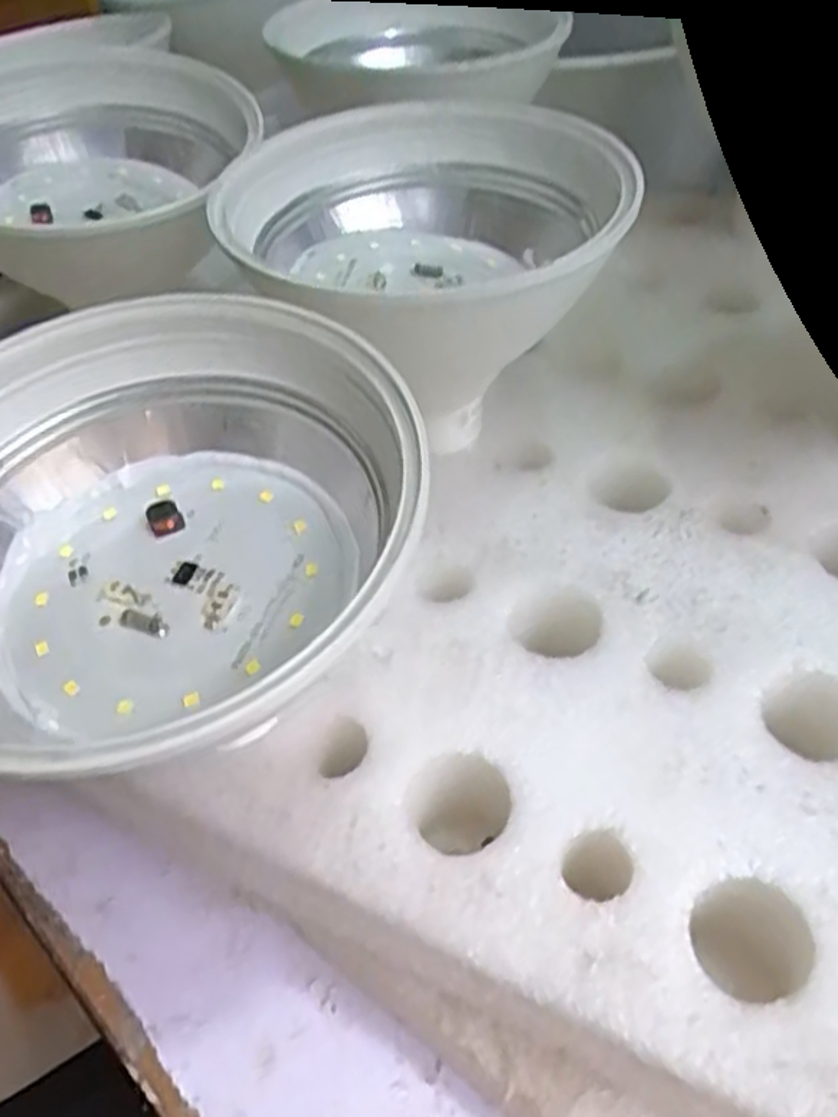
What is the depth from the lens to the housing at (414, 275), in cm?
26.0
